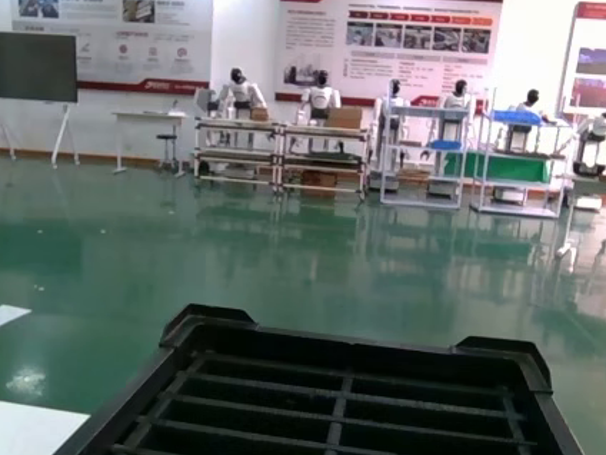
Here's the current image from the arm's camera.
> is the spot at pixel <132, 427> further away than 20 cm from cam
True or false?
True
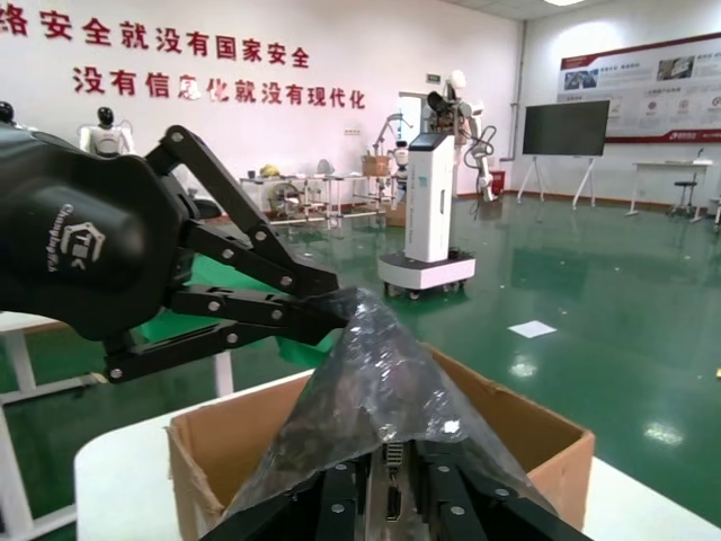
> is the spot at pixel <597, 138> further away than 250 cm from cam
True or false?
True
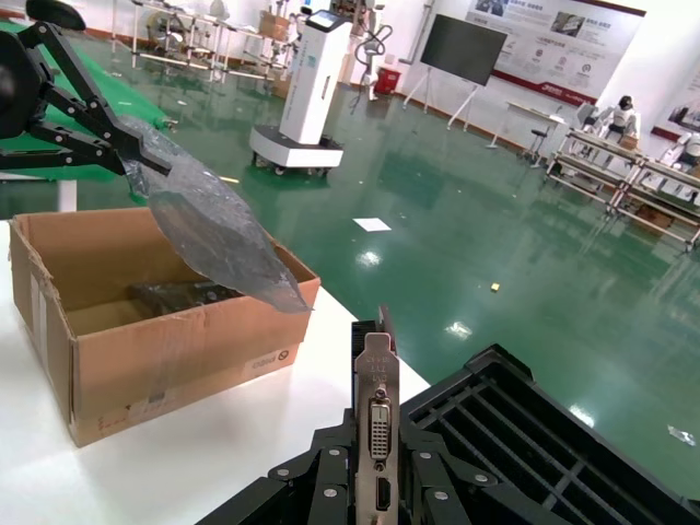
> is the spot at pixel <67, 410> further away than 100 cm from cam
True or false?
False
